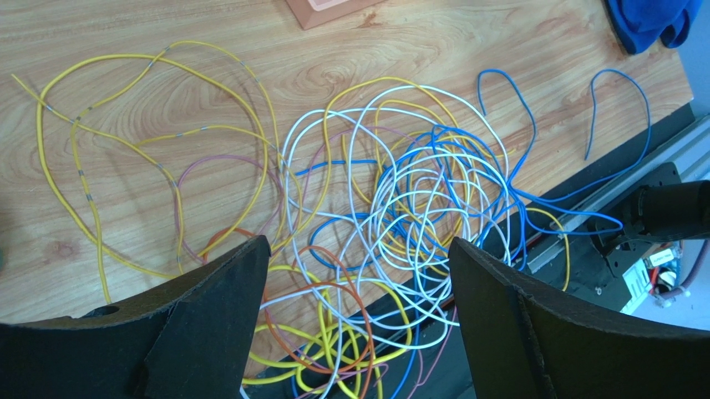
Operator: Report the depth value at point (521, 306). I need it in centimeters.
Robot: 8.3
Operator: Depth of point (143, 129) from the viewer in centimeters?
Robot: 21.4
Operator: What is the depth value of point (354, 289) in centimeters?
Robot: 24.2
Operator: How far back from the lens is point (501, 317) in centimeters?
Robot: 9.4
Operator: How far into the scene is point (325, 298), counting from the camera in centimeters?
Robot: 24.0
